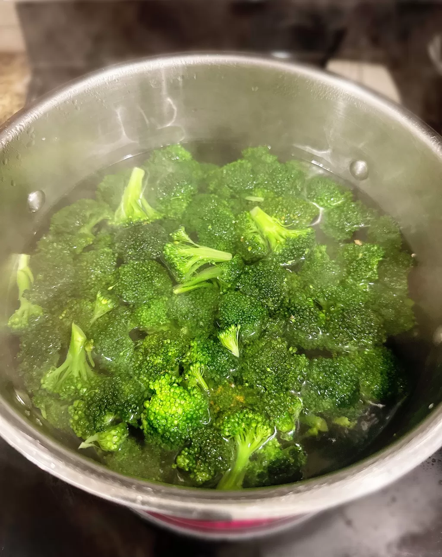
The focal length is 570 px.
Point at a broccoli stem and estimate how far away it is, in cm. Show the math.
Location: (135, 202)
Edge pixels: (134, 221), (136, 166)
Span in the image = √((136 − 134)² + (221 − 166)²) = 55 px
Actual span ≈ 4.3 cm
Distance = focal length × actual span ÷ span in the image = 570 × 4.3 ÷ 55 = 44.6 cm
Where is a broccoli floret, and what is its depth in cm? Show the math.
Location: (244, 442)
Edge pixels: (229, 489), (252, 410)
Span in the image = √((252 − 229)² + (489 − 410)²) = 82 px
Actual span ≈ 5.0 cm
Distance = focal length × actual span ÷ span in the image = 570 × 5.0 ÷ 82 = 34.8 cm
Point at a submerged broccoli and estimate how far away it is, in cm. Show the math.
Location: (25, 304)
Edge pixels: (22, 330), (25, 253)
Span in the image = √((25 − 22)² + (330 − 253)²) = 77 px
Actual span ≈ 5.4 cm
Distance = focal length × actual span ÷ span in the image = 570 × 5.4 ÷ 77 = 40.0 cm
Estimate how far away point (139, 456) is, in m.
0.34
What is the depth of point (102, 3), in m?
0.56
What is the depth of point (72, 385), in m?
0.36
